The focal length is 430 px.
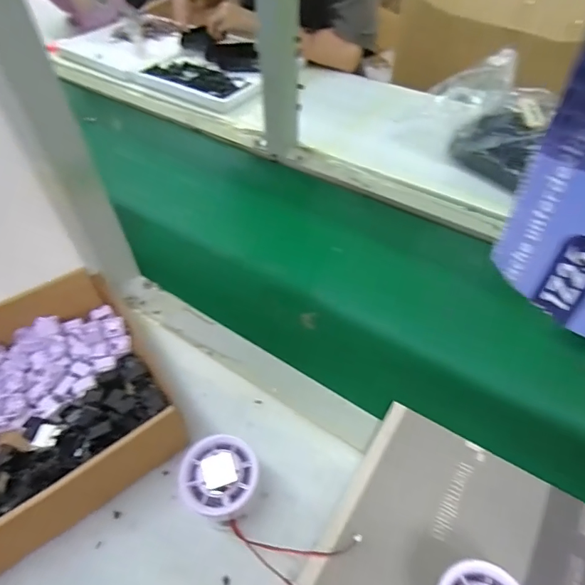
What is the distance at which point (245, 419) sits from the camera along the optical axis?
1.325 feet

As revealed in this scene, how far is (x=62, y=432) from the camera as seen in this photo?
1.261 ft

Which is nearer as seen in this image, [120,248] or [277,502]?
[277,502]

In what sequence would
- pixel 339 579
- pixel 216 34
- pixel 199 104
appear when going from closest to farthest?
pixel 339 579, pixel 199 104, pixel 216 34

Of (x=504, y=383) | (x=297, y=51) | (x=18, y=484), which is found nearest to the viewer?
(x=18, y=484)

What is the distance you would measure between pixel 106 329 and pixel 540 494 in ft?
1.392

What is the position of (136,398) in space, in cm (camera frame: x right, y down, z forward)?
(-14.6, 10.0, 40.3)

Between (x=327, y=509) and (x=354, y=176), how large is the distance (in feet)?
1.568

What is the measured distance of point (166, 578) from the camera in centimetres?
32.4

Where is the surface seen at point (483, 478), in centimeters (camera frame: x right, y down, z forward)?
(16.0, 15.6, 36.0)

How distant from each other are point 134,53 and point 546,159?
1.118m

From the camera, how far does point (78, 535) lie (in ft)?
1.130

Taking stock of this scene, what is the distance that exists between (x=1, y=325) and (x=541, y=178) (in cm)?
47.1

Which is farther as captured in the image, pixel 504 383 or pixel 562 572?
pixel 504 383

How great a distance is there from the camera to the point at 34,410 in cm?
39.6

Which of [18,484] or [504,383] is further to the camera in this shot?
[504,383]

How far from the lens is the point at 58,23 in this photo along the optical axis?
46.49 inches

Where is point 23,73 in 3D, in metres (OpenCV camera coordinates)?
(-0.213, -0.173, 0.341)

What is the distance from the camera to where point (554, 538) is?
12.98 inches

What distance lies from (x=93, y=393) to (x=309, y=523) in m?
0.229

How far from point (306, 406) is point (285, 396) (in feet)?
0.077

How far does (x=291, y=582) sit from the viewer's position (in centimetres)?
31.5

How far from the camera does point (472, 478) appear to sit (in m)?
0.360
